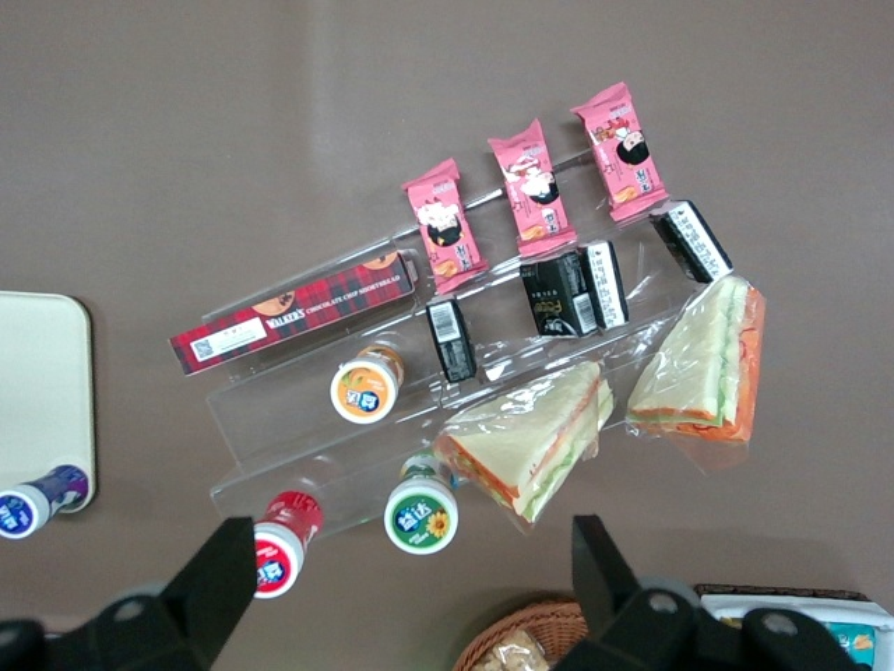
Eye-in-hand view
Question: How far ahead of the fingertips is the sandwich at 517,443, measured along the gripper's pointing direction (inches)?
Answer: 9.0

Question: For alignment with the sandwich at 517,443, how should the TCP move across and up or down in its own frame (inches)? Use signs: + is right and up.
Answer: [2.2, -2.1]

